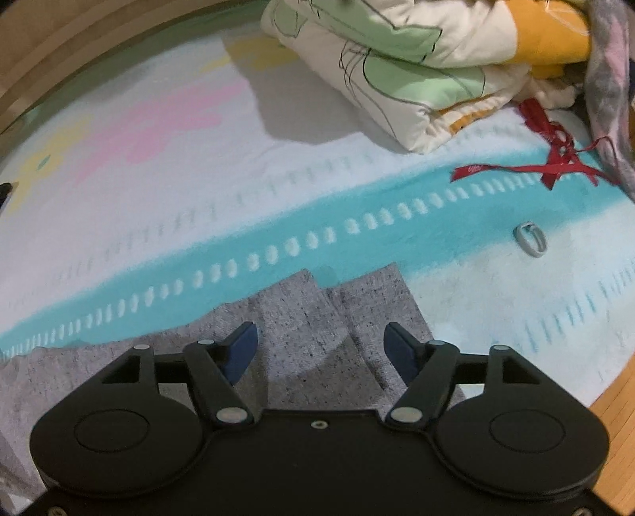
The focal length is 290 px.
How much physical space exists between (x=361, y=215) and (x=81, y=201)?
391mm

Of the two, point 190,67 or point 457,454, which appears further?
point 190,67

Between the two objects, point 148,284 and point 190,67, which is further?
point 190,67

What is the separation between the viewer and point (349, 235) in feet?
0.820

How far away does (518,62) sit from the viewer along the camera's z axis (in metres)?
0.230

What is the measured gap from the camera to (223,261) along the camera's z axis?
0.248 meters

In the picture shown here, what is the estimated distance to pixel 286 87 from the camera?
38.7cm

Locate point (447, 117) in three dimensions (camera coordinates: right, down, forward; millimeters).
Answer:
(138, -158, 280)

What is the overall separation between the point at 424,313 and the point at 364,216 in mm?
98

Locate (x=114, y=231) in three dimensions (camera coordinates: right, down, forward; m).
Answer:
(-0.237, -0.035, 0.283)

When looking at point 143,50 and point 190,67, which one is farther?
point 143,50

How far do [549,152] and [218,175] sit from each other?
402 mm

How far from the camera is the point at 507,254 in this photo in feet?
0.750

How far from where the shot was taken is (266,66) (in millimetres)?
441

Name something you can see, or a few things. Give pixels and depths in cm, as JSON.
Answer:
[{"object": "small grey clip", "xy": [530, 239], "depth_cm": 23.3}, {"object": "red ribbon", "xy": [556, 158], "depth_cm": 27.0}]

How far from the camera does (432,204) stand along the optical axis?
0.849 ft

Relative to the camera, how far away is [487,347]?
7.64 inches

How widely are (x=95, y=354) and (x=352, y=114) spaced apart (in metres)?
0.377
